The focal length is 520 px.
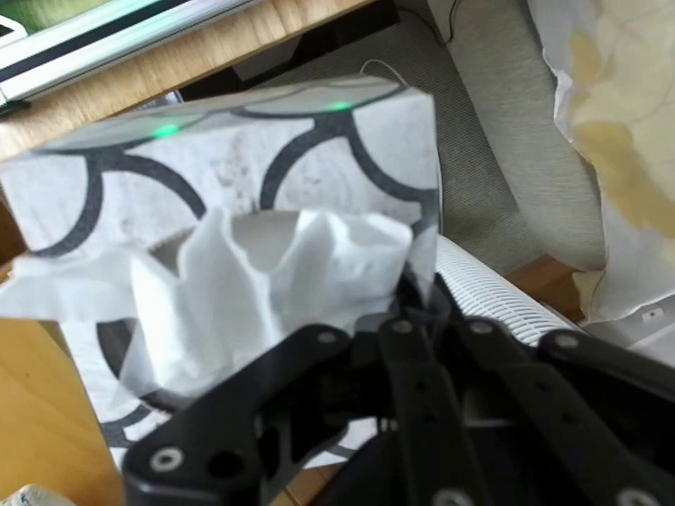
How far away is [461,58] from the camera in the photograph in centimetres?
100.5

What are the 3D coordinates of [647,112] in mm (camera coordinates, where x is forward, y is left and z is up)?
(688, -402, 184)

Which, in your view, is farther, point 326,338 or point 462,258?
point 462,258

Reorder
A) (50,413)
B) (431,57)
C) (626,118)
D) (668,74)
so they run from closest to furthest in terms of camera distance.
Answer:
(50,413)
(668,74)
(626,118)
(431,57)

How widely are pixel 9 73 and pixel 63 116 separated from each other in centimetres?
5.4

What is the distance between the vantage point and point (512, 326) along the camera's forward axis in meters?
0.55

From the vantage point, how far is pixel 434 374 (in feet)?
0.34

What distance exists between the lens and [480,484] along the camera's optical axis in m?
0.07

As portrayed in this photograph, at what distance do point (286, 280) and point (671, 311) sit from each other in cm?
153.5

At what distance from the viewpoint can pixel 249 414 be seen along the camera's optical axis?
0.10 m

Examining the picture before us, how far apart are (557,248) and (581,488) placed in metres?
1.12

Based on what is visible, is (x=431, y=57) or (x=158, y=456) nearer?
(x=158, y=456)

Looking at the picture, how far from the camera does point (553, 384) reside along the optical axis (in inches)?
3.93

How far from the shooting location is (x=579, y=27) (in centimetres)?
71.7

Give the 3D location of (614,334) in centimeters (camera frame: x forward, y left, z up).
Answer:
(139.4, -73.1, -21.5)

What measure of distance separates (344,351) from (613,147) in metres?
0.78

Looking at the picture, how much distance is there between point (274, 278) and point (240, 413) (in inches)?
1.94

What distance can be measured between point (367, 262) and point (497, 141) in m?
1.00

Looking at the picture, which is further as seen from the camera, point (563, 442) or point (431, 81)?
point (431, 81)

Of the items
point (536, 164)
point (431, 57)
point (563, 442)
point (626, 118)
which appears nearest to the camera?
point (563, 442)

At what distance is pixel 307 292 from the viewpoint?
0.15 m

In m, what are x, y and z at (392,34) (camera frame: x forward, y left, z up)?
(1.163, -0.123, 0.490)

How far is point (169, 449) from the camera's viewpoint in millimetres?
86
